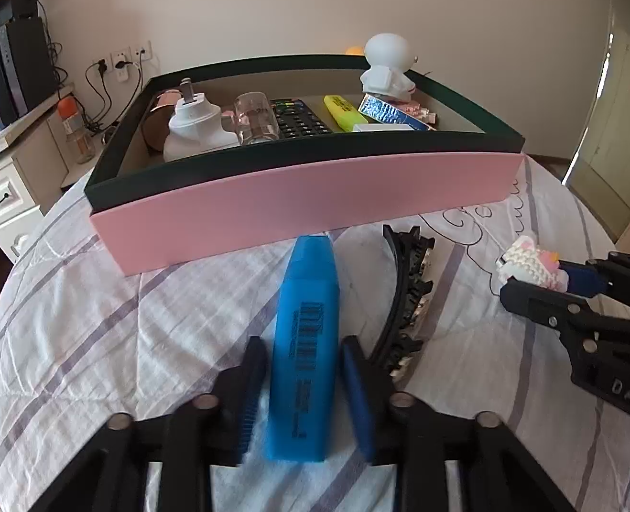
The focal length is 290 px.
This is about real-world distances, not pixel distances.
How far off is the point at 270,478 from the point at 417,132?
0.170 meters

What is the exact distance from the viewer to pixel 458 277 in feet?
0.488

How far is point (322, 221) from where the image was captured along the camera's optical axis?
0.161m

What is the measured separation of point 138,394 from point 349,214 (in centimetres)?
14.0

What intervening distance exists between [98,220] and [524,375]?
219 mm

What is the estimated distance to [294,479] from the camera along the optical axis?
0.082 m

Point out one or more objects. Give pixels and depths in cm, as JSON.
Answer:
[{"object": "striped bedspread", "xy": [82, 299], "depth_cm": 12.4}, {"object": "black flowered hair clip", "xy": [407, 290], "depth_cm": 13.3}, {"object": "blue highlighter", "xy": [305, 338], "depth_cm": 10.6}, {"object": "pink box", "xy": [307, 194], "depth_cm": 14.5}]

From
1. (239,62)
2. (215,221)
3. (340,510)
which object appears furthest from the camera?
(239,62)

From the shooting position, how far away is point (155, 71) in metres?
0.873

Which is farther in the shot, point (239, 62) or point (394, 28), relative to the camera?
point (394, 28)

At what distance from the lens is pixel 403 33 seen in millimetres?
1046

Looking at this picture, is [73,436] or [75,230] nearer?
[73,436]

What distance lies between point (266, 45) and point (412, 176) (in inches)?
45.89

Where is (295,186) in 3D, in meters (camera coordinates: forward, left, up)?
(0.139, 0.009, 0.033)

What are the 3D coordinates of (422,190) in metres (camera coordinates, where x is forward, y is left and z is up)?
(0.168, -0.066, 0.040)

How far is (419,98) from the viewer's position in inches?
10.53

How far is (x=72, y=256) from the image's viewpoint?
0.144 meters

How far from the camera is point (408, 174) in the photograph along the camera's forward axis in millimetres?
155
